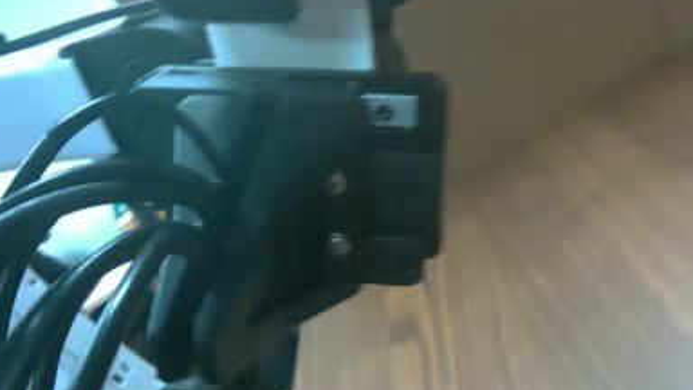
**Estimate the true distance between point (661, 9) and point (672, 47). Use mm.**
59 mm

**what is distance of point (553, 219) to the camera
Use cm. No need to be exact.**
68 cm

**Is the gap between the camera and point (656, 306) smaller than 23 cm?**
nope

